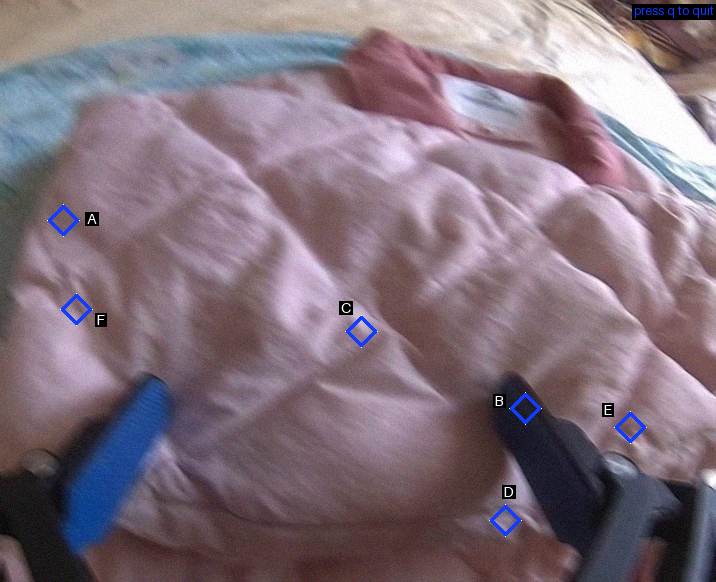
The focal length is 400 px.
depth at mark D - 92 mm
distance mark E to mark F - 183 mm
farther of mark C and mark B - mark C
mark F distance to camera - 106 mm
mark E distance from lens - 104 mm
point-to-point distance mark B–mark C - 50 mm
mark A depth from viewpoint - 116 mm
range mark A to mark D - 174 mm
